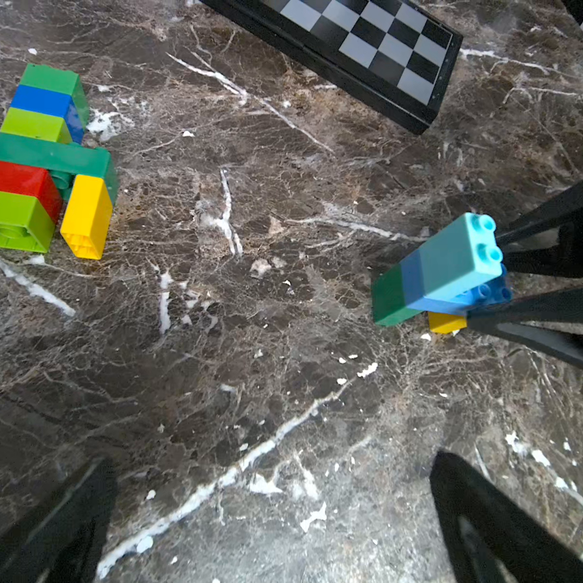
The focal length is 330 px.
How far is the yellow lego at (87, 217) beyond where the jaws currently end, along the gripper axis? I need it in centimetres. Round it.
12 cm or so.

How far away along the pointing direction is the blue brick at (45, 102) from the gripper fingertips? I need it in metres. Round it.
The blue brick at (45, 102) is 0.18 m ahead.

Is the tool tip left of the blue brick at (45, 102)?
no

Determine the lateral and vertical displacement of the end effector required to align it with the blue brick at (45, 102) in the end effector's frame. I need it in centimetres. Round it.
The gripper should go 14 cm to the left and 9 cm up.

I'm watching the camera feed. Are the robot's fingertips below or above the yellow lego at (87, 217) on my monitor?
In the frame, the robot's fingertips are below the yellow lego at (87, 217).

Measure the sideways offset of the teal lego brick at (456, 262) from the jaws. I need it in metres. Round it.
Roughly 0.10 m to the right.

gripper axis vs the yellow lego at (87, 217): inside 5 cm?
no

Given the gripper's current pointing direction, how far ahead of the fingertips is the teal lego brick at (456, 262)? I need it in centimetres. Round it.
Still 10 cm.

